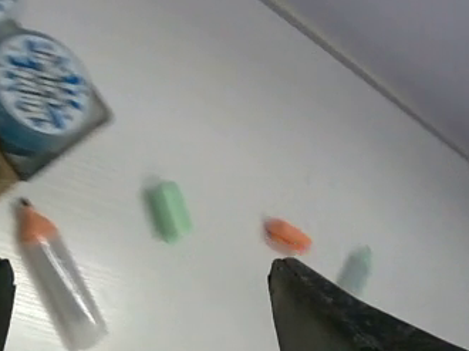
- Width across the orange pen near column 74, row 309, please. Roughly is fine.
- 1 in
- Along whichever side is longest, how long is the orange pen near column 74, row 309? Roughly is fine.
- 4 in
